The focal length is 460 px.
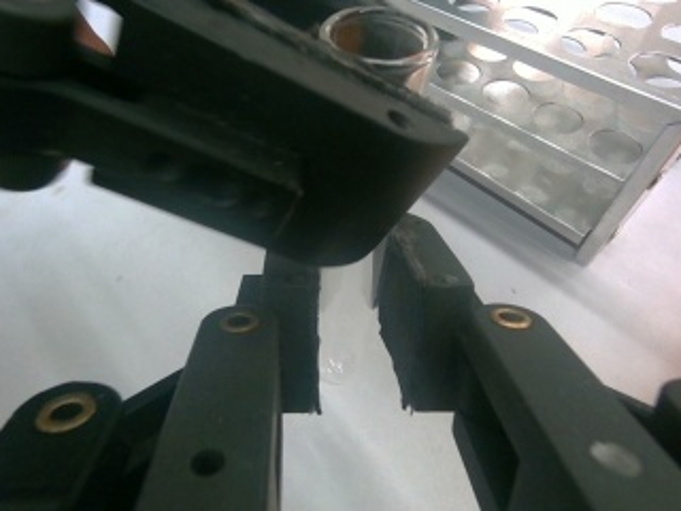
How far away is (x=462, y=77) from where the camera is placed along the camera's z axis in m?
0.196

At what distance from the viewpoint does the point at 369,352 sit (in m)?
0.171

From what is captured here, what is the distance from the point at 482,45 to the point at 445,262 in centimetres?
12.1

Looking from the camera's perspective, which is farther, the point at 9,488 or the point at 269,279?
the point at 269,279

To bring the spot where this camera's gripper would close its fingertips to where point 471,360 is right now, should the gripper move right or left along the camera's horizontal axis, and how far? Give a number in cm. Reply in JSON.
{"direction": "right", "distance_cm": 1.8}

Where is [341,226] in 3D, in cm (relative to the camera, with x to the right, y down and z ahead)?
(0.0, -0.3, 5.4)

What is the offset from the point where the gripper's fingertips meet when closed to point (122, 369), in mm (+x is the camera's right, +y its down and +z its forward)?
(-83, 36, 53)

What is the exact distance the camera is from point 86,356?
0.168 metres

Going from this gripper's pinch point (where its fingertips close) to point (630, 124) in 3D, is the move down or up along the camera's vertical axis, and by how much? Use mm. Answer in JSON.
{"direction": "up", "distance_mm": 49}

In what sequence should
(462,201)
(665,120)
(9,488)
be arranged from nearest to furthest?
(9,488), (665,120), (462,201)

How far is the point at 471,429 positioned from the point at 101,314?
155mm

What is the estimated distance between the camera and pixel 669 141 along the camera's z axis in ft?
0.477

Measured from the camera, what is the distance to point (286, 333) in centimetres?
7.8

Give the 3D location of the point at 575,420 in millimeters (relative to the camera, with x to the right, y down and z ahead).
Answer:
(27, 19, 55)

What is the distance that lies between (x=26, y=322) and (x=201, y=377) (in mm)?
157

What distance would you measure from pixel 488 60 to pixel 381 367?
0.125 m

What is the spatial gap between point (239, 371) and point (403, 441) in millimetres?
107

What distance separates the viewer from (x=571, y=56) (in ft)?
0.511

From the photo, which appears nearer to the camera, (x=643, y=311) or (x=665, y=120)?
(x=665, y=120)

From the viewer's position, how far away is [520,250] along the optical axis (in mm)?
200

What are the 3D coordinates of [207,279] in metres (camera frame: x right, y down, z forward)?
(-0.055, 0.010, 0.189)

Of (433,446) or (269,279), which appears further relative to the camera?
(433,446)

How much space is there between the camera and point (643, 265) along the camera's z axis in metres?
0.195

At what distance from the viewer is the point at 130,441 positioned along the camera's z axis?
61mm

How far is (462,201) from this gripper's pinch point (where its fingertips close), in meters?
0.120

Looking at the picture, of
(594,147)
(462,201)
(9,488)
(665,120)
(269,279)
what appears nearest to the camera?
(9,488)
